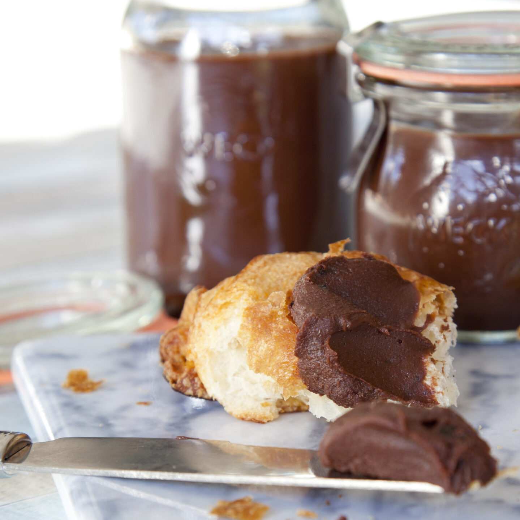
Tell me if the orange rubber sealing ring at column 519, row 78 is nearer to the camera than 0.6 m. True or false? true
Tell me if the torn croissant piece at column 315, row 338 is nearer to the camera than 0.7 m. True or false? true
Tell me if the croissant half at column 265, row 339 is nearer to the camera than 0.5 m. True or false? true
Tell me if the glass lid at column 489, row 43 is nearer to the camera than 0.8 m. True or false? true
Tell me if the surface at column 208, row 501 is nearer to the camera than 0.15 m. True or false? false
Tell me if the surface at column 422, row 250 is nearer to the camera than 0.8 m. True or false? true
